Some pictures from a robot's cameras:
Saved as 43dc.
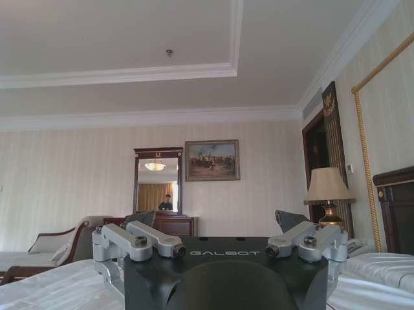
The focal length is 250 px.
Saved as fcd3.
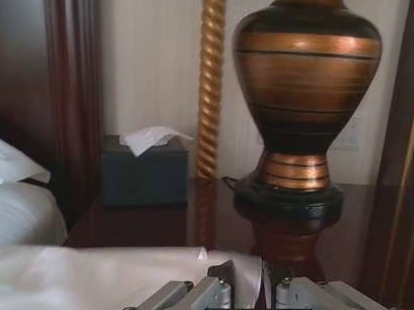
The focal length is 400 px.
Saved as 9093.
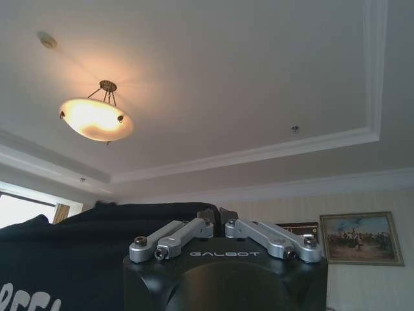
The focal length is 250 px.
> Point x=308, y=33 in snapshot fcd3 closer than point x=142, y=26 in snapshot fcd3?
Yes
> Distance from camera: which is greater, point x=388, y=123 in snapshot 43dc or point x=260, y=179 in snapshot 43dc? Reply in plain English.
In terms of distance to the camera, between point x=388, y=123 in snapshot 43dc and point x=260, y=179 in snapshot 43dc the larger belongs to point x=260, y=179 in snapshot 43dc.
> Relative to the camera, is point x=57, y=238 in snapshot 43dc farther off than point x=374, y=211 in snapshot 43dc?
Yes
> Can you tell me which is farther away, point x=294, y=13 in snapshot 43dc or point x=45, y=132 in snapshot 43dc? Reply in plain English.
Of point x=294, y=13 in snapshot 43dc and point x=45, y=132 in snapshot 43dc, the one farther from the camera is point x=45, y=132 in snapshot 43dc.
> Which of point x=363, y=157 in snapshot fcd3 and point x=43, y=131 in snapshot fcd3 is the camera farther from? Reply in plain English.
For point x=363, y=157 in snapshot fcd3 versus point x=43, y=131 in snapshot fcd3, the deeper object is point x=363, y=157 in snapshot fcd3.
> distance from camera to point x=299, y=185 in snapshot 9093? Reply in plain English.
The camera depth at point x=299, y=185 in snapshot 9093 is 3.26 m.
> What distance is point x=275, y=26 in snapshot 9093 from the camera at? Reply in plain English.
The distance from the camera to point x=275, y=26 in snapshot 9093 is 1.49 m.
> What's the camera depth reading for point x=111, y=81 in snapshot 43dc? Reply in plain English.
Looking through the camera, point x=111, y=81 in snapshot 43dc is about 3.01 m away.
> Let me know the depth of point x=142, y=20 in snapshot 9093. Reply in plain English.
The depth of point x=142, y=20 in snapshot 9093 is 1.51 m.
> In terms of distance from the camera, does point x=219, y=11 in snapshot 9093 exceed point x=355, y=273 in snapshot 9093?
No
